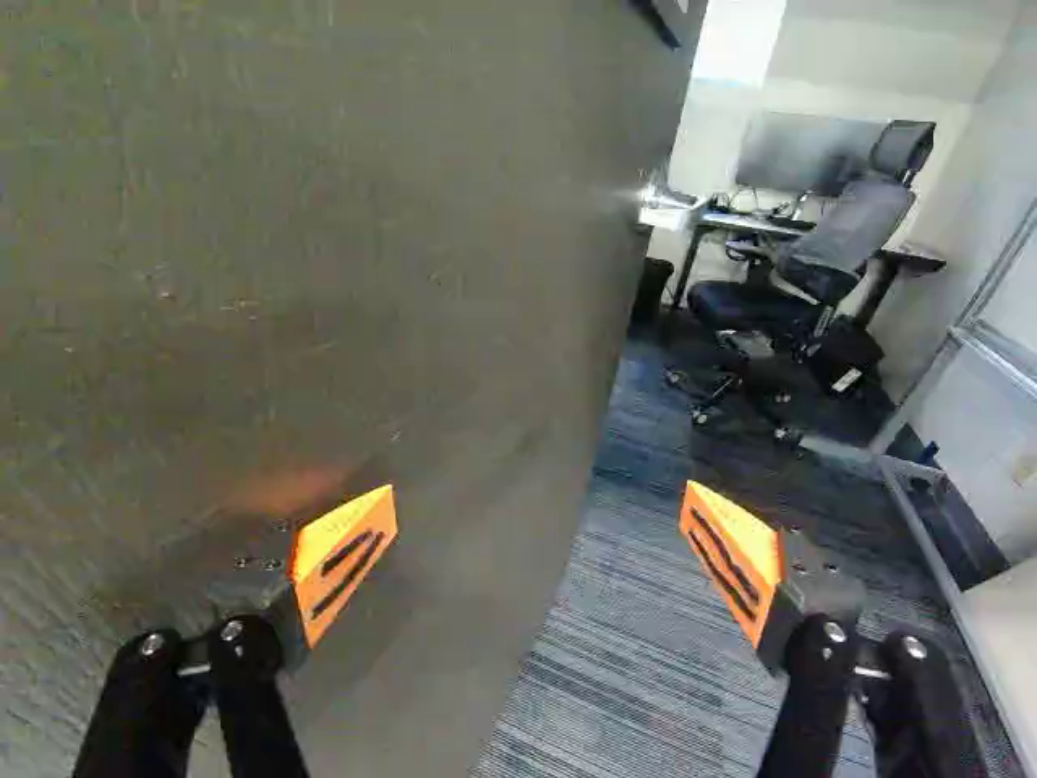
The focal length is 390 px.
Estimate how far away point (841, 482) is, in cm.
155.4
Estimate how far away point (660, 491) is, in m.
1.43
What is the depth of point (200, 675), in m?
0.10
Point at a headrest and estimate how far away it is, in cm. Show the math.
Location: (901, 149)
Edges: (880, 135), (927, 158)
Span in pixels = √((927 - 880)² + (158 - 135)²) = 52 px
Physical span ≈ 18.0 cm
Distance from the camera = focal length · physical span / span in pixels = 390 · 18.0 / 52 = 135.0 cm
